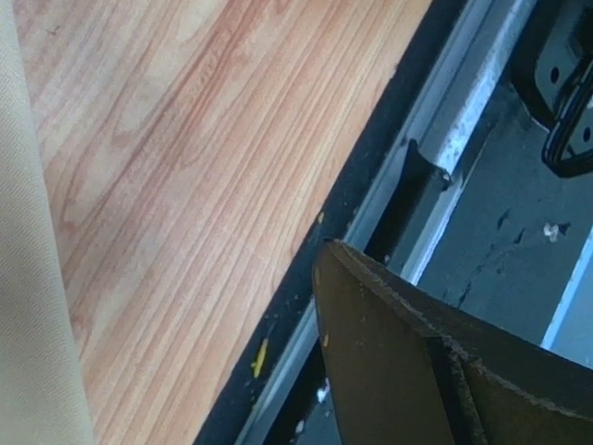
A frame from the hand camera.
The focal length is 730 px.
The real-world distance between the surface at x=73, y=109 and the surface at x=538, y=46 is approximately 18.9 cm.
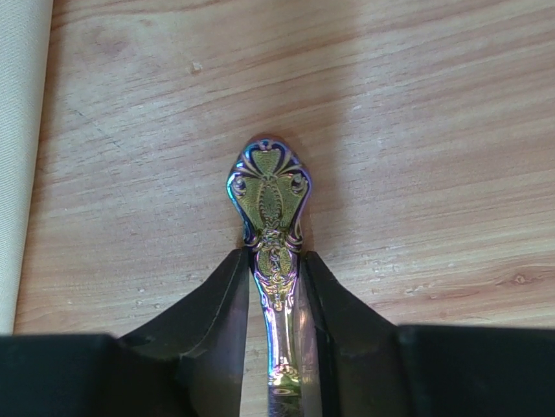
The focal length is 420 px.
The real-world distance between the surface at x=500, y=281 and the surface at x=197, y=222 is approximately 11.3 cm.
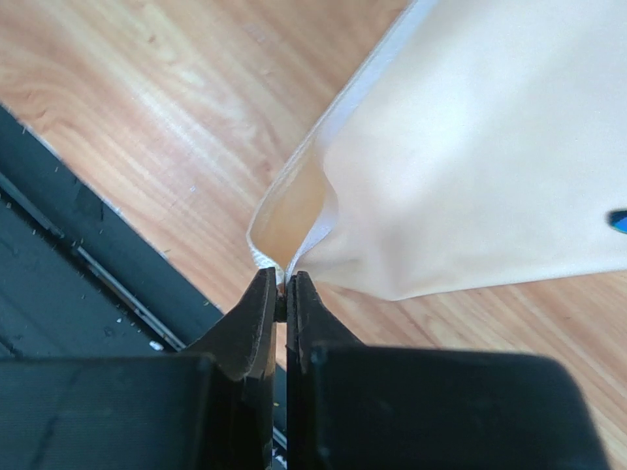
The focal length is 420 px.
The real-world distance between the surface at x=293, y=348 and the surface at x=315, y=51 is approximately 17.1 cm.
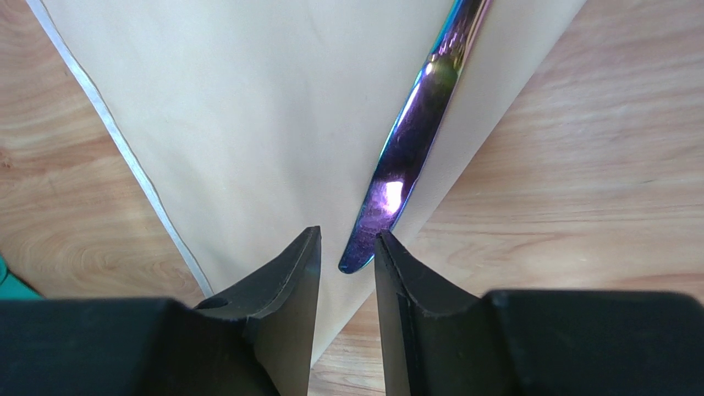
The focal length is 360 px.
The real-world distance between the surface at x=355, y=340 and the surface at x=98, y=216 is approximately 20.7 cm.
